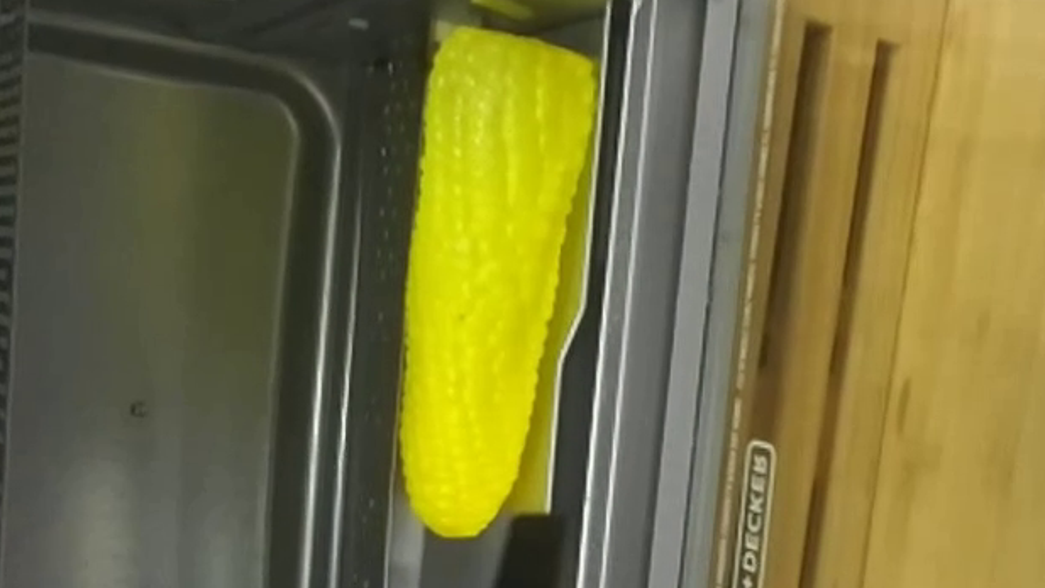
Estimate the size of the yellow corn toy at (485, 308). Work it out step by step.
Physical span ≈ 15.6 cm
Endpoints: (459, 536), (518, 38)
Span in the image = √((518 - 459)² + (536 - 38)²) = 501 px
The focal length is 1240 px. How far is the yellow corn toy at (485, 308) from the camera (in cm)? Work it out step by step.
Distance from the camera = focal length · physical span / span in the image = 1240 · 15.6 / 501 = 38.6 cm
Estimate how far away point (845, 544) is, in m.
0.36
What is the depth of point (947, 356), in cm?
32.8
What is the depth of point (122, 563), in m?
0.50
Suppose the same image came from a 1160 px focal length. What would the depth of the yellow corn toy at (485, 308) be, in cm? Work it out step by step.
Distance from the camera = focal length · physical span / span in the image = 1160 · 15.6 / 501 = 36.1 cm
